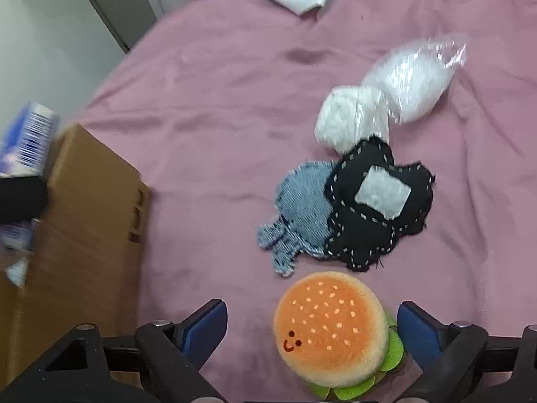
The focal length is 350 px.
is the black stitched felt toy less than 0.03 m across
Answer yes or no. no
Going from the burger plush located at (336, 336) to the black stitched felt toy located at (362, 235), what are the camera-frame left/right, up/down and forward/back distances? 0.018 m right, then 0.033 m up, then 0.067 m forward
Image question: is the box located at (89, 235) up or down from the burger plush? up
